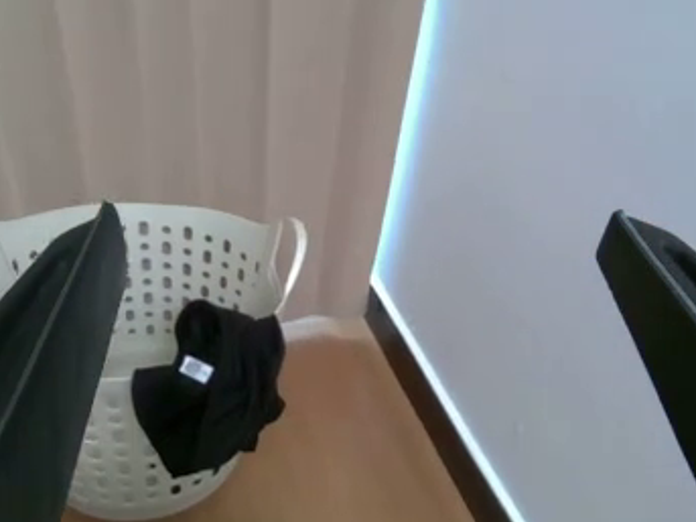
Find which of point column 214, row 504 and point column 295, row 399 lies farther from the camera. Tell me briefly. I think point column 295, row 399.
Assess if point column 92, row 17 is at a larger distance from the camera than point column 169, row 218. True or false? false
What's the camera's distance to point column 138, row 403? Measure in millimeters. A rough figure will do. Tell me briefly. Roughly 703 millimetres.
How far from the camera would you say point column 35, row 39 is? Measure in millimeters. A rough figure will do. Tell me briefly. The depth is 801 millimetres.
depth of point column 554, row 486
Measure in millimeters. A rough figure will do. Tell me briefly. 803 millimetres or so.
